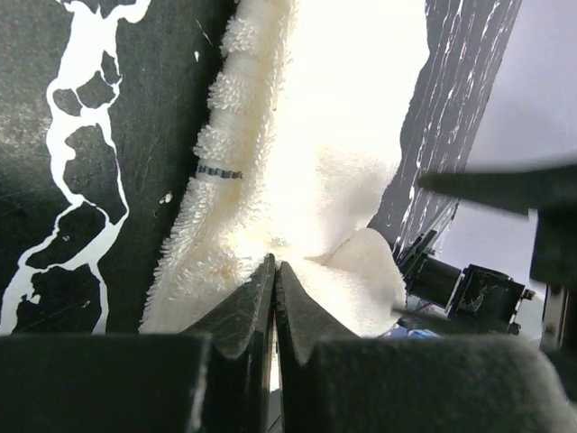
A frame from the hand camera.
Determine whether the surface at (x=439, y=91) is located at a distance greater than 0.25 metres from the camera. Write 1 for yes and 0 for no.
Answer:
1
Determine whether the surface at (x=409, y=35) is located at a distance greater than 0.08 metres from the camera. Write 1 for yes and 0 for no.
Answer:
1
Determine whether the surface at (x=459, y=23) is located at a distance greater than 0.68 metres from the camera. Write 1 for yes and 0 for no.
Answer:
0
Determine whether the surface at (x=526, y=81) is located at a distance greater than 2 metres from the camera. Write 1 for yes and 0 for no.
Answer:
0
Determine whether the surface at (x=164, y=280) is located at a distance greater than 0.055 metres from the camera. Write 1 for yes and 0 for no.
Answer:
1
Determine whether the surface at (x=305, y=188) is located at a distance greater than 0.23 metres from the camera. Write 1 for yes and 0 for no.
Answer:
0
